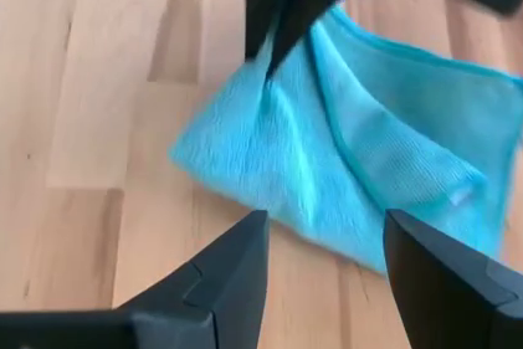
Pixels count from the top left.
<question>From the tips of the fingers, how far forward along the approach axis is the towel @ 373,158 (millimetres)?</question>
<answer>135 millimetres</answer>
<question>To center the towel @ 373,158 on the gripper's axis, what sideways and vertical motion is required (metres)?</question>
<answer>right: 0.038 metres, down: 0.031 metres</answer>
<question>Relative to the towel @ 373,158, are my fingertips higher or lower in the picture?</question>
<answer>lower</answer>
